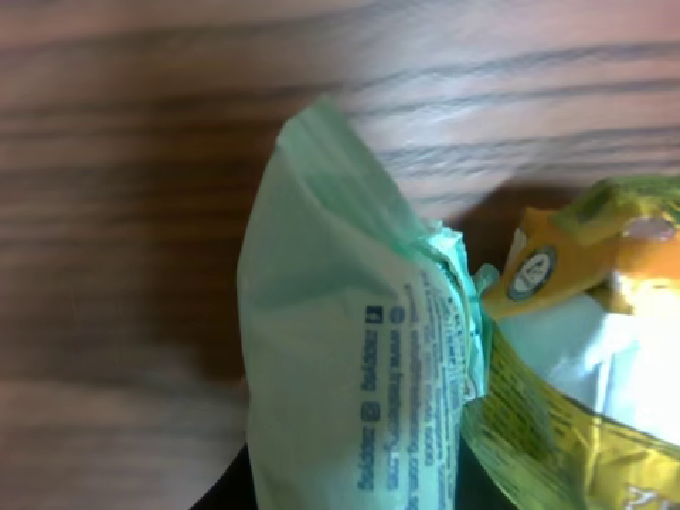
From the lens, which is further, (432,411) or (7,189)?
(7,189)

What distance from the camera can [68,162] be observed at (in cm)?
9.1

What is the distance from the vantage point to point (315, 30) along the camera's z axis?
89 mm

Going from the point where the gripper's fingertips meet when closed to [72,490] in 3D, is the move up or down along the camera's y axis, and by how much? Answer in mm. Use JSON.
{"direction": "down", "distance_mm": 21}

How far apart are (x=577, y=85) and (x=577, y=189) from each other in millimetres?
21

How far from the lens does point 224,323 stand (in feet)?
0.327

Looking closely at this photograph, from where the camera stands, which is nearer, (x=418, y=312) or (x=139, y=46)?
(x=418, y=312)

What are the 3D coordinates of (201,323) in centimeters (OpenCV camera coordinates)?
(-3.0, 1.5, 9.9)

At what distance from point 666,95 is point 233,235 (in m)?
0.096

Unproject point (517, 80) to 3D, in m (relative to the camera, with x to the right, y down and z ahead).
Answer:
(0.036, -0.036, 0.093)

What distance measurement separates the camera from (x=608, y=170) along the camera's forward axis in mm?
98

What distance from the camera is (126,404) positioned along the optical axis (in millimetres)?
103

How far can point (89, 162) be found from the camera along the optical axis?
0.091 m

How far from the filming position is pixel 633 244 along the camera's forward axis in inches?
2.51

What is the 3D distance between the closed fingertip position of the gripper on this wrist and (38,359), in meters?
0.066

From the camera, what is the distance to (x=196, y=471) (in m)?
0.108

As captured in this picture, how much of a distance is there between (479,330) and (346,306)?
2.6cm

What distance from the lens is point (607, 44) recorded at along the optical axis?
0.092 m

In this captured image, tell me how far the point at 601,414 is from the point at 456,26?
0.241 feet

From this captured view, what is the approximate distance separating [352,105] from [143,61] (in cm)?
4.1

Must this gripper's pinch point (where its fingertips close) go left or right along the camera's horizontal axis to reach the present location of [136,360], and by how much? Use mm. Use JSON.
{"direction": "left", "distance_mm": 44}

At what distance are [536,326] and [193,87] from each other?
7.5 centimetres

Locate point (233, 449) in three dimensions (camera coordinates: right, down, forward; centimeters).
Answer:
(-2.5, 4.6, 10.7)

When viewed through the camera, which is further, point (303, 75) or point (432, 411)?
point (303, 75)

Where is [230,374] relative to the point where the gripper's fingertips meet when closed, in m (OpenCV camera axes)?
(-0.024, -0.007, 0.008)
